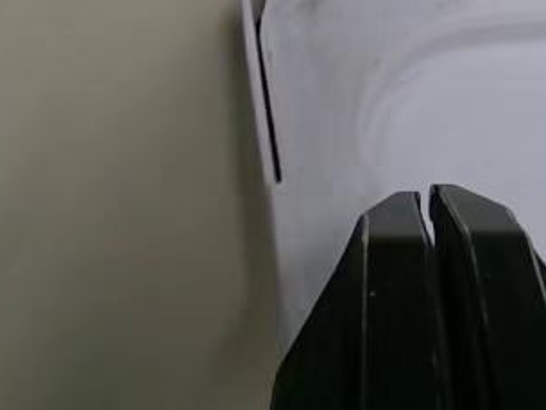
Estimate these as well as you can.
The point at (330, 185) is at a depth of 12.7 centimeters.
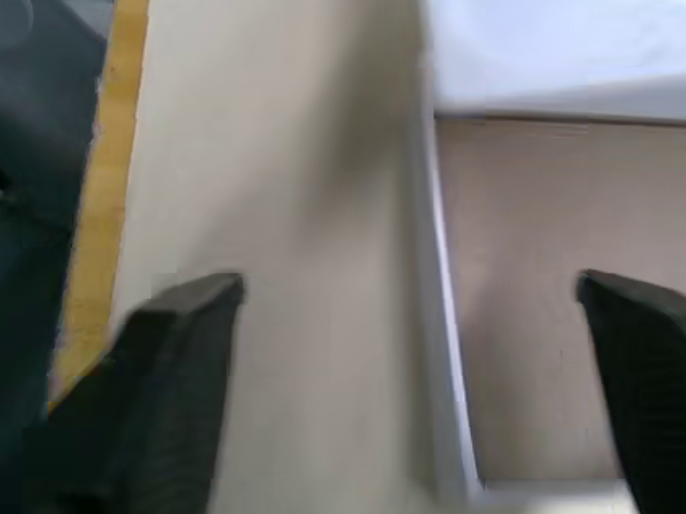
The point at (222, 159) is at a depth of 14.9 centimeters.
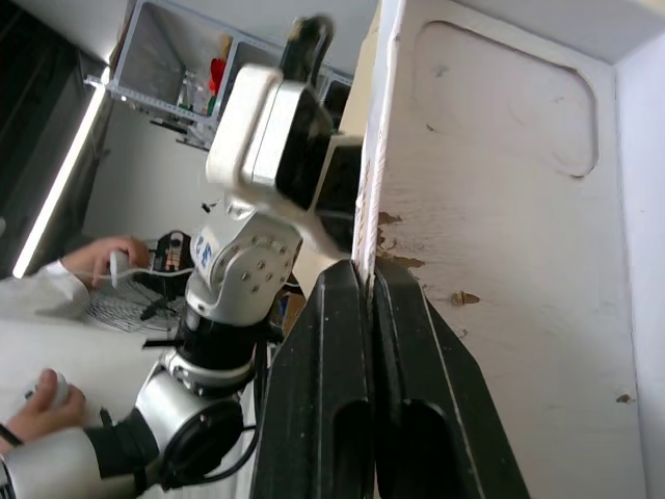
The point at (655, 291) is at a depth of 12.4 centimeters.
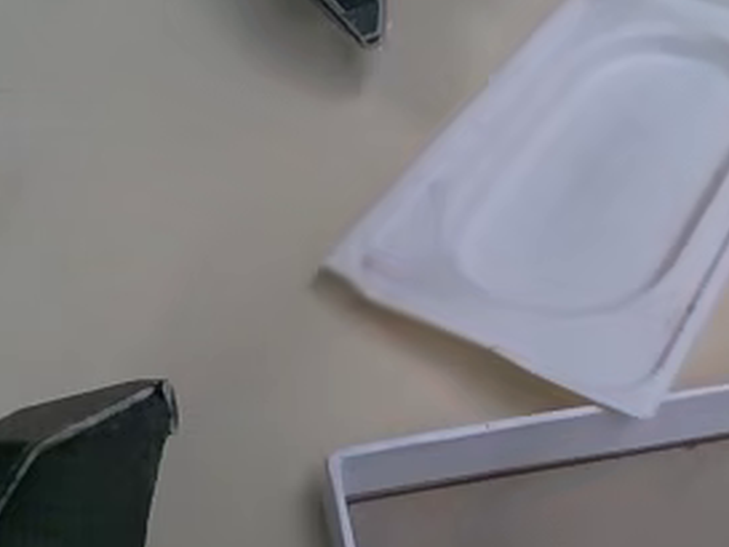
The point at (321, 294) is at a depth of 26.9 centimeters.
